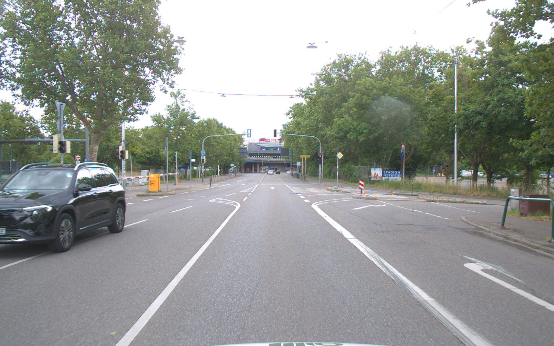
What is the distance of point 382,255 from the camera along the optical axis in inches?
339

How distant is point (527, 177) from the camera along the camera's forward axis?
1595 inches

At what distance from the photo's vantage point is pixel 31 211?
28.9 ft

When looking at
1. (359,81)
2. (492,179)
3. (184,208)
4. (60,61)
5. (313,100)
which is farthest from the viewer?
(313,100)

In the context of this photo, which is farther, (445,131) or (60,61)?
(445,131)

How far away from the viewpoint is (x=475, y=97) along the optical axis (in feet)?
128

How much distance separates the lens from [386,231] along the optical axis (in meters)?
12.1

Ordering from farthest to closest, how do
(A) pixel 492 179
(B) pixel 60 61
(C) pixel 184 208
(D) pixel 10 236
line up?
(A) pixel 492 179, (B) pixel 60 61, (C) pixel 184 208, (D) pixel 10 236

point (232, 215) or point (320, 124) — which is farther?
point (320, 124)

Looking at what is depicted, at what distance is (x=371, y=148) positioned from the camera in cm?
4951

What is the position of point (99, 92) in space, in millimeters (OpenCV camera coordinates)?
(-13121, -5324, 33672)

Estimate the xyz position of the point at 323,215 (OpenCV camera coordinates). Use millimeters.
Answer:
(1430, 1484, 16071)

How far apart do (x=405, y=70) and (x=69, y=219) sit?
57.5 meters

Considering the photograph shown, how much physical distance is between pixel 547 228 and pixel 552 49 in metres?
5.68

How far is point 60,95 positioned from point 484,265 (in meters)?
32.5

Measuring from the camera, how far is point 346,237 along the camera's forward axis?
1076cm

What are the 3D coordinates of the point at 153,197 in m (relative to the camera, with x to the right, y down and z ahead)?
(-7.35, 1.50, 26.83)

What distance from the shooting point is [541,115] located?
17784 millimetres

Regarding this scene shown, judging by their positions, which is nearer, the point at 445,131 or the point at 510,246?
the point at 510,246

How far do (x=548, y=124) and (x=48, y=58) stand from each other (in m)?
27.3

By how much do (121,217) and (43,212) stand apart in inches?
121

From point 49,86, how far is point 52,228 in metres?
24.5

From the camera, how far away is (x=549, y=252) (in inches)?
371
